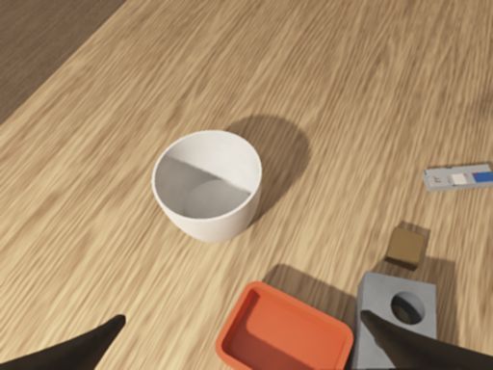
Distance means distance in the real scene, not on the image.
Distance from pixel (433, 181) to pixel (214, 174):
31 centimeters
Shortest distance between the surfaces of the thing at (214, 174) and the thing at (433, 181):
24 centimeters
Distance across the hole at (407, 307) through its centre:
4 centimeters
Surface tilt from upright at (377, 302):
90 degrees
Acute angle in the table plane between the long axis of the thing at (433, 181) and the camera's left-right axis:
3 degrees
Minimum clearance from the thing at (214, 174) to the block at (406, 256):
17 centimeters
